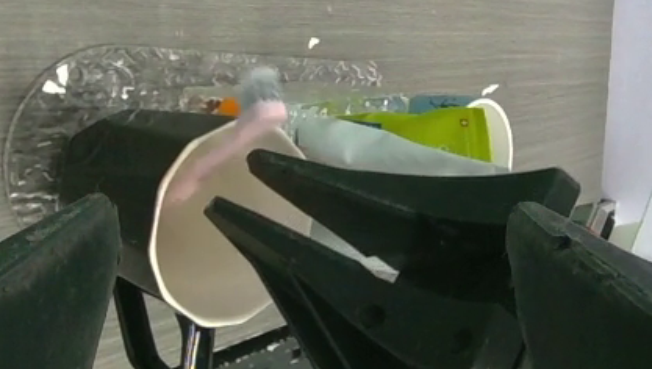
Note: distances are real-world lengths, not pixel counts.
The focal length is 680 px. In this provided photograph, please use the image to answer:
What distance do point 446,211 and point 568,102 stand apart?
0.586 metres

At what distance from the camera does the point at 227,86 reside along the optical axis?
0.394 meters

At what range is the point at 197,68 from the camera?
1.252 feet

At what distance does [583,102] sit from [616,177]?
0.143 meters

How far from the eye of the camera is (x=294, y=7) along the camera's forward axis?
43.0 centimetres

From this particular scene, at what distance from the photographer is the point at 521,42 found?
0.650 m

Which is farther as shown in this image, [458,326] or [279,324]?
[279,324]

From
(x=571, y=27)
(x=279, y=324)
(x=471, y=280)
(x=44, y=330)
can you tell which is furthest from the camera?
(x=571, y=27)

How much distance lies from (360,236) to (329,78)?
0.230 meters

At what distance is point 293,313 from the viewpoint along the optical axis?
25.8 centimetres

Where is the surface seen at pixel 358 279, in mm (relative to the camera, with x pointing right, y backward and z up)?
(10, -215, -29)

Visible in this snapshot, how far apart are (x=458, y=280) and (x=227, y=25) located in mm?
233

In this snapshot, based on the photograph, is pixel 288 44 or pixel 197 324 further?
pixel 288 44

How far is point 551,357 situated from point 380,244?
0.423 feet

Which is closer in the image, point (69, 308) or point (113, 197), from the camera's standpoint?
point (69, 308)

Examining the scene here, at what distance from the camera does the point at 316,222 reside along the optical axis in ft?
0.898

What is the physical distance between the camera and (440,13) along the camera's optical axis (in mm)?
546

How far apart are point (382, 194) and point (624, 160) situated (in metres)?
0.715

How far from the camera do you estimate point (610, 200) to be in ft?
2.858

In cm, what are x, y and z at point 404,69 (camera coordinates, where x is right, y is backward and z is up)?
(6.1, -52.4, 9.0)

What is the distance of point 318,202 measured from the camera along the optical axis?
0.252 meters

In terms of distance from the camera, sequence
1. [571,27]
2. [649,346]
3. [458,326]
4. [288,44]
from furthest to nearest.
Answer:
1. [571,27]
2. [288,44]
3. [458,326]
4. [649,346]

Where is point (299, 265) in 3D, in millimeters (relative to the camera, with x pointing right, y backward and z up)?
(-9, -225, -26)
